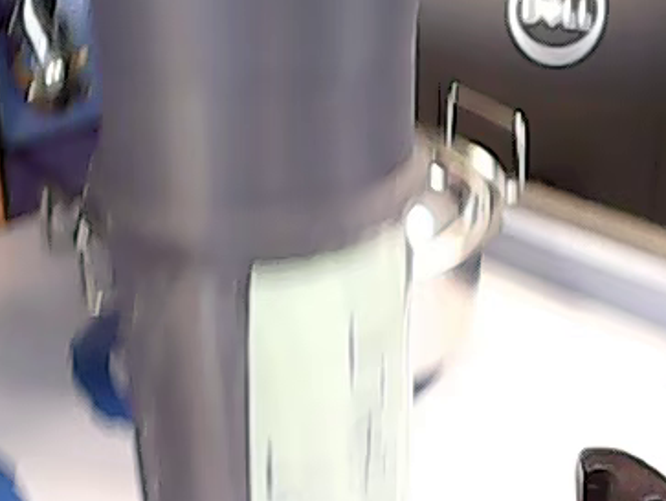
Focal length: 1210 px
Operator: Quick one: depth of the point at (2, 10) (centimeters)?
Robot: ~32.9 centimeters
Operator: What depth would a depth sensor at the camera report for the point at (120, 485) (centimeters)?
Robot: ~25.5 centimeters
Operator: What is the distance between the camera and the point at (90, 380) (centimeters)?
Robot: ~29.0 centimeters
